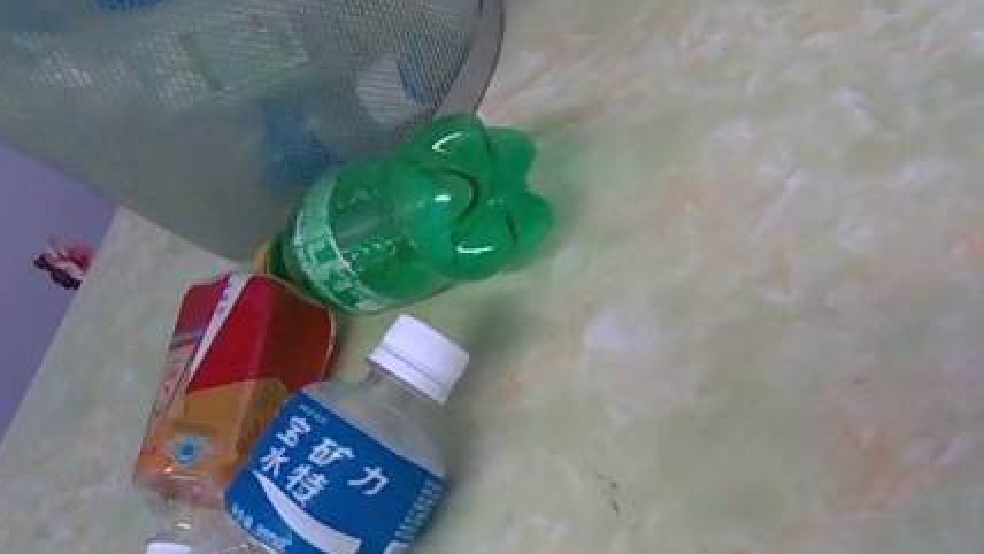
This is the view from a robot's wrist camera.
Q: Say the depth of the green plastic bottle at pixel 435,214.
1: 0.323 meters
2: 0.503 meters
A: 1
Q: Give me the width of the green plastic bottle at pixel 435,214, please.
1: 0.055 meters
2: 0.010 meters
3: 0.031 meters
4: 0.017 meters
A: 1
